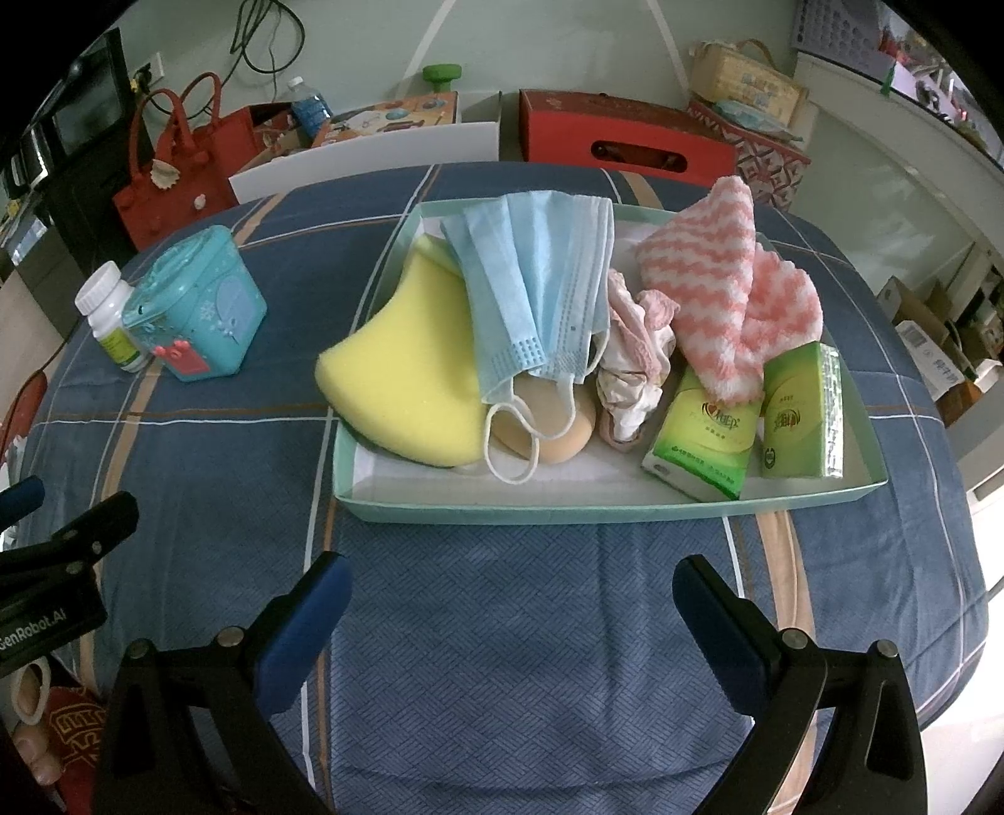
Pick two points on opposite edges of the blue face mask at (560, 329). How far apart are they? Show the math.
Physical span ≈ 5.4 cm
Endpoints: (475, 346), (609, 321)
Span in the image = √((609 − 475)² + (346 − 321)²) = 136 px
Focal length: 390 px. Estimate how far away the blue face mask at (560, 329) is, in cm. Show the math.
Distance = focal length × physical span ÷ span in the image = 390 × 5.4 ÷ 136 = 15.5 cm
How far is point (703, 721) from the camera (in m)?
0.120
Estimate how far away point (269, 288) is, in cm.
25.6
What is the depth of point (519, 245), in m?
0.144
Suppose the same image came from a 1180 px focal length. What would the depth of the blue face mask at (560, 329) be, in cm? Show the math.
Distance = focal length × physical span ÷ span in the image = 1180 × 5.4 ÷ 136 = 46.9 cm
